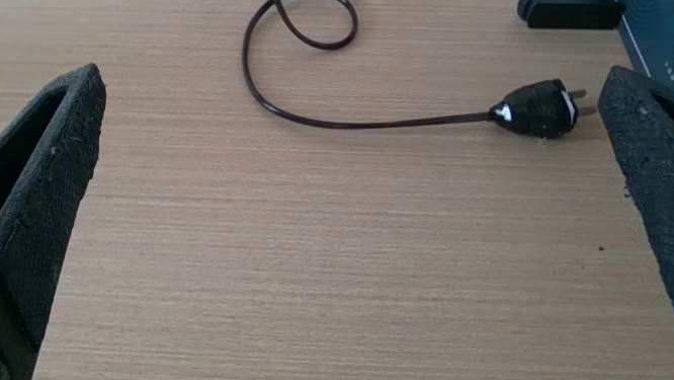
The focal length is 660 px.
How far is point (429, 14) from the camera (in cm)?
43.5
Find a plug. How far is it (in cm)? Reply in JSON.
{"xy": [539, 112], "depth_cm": 34.9}
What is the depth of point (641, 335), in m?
0.282
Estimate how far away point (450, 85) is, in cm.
38.9
